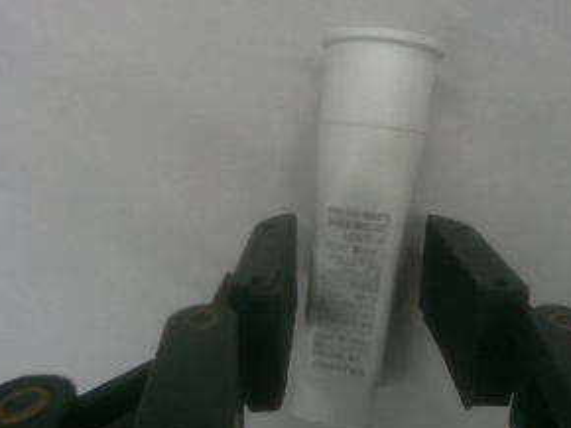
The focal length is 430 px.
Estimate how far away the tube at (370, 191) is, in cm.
9.5
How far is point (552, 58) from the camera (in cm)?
10.1
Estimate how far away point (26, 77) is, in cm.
12.5
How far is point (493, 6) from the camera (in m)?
0.102
